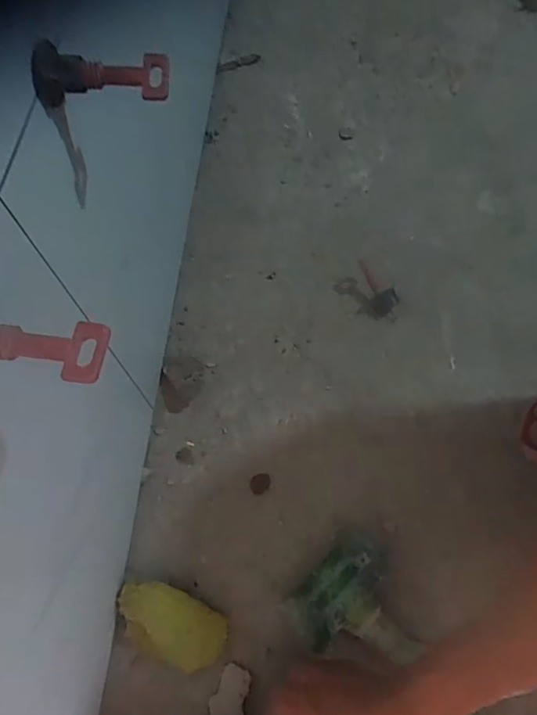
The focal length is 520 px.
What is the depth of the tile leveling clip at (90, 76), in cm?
29.2
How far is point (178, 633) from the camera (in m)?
0.41
